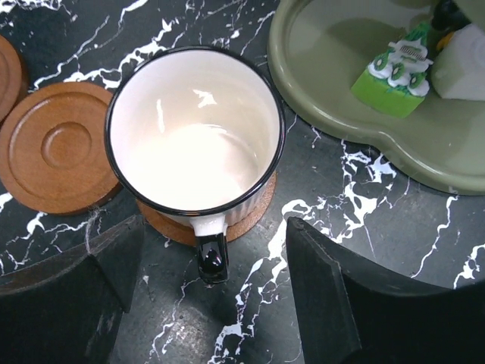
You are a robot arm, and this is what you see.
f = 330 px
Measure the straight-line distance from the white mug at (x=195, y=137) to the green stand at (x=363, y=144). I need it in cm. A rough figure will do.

~15 cm.

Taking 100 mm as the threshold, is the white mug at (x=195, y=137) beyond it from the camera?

Yes.

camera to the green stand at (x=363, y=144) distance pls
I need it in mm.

~270 mm.

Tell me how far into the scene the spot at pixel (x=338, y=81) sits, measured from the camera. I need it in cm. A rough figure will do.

~28 cm.

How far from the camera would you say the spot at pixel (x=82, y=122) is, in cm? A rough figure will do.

~26 cm.

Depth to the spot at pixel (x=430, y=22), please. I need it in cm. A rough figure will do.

~29 cm.

